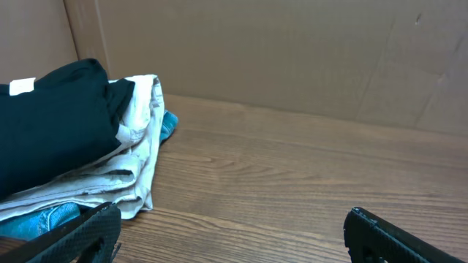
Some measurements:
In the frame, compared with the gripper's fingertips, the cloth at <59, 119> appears higher.
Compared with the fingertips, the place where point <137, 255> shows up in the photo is lower.
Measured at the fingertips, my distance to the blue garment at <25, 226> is 0.245 meters.
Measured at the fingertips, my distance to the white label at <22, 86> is 0.379 meters.
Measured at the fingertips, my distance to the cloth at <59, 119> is 0.219 meters.
